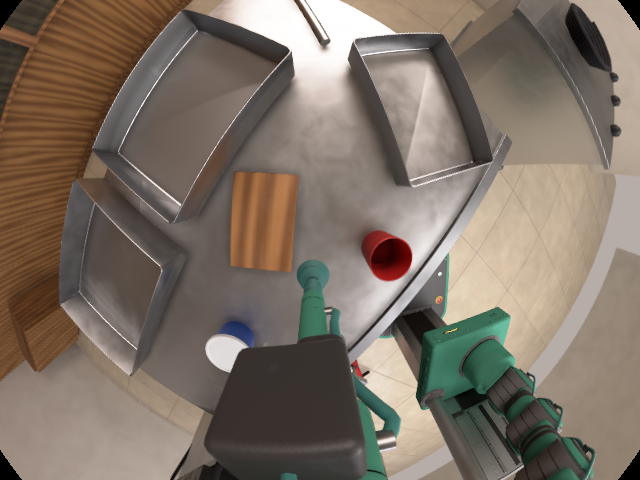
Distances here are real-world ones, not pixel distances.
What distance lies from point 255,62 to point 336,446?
1.656ft

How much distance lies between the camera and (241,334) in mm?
420

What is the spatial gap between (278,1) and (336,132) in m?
0.360

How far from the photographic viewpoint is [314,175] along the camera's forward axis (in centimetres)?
40.0

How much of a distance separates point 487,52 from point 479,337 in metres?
0.980

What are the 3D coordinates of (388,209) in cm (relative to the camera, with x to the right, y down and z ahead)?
(12.9, -5.7, 41.8)

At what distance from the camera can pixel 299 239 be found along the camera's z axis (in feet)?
1.393

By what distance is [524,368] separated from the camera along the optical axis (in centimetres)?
183.1

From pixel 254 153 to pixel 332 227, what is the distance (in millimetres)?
198

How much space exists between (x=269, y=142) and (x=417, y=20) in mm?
1745

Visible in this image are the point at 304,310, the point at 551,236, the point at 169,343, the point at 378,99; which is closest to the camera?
the point at 304,310

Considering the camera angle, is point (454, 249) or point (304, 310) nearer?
point (304, 310)

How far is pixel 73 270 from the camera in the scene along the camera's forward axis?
0.375 meters

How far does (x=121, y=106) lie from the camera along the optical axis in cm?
28.5

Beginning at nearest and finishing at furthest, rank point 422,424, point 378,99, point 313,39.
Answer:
point 378,99
point 313,39
point 422,424

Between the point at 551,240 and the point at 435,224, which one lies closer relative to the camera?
the point at 435,224

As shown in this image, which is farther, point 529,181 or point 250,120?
point 529,181

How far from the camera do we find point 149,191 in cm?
34.6

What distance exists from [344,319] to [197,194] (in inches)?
14.75

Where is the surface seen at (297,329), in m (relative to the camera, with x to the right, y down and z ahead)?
(-0.048, 0.192, 0.467)

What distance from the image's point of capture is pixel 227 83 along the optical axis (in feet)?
1.138

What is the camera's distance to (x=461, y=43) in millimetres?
699

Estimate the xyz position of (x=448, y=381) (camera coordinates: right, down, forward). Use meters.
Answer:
(0.407, 0.448, 0.555)
